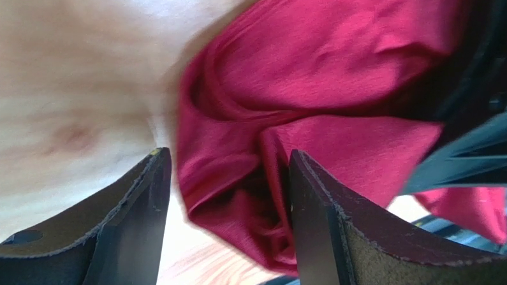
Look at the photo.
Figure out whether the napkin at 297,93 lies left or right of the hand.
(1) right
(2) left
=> 1
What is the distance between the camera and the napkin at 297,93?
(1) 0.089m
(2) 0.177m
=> 2
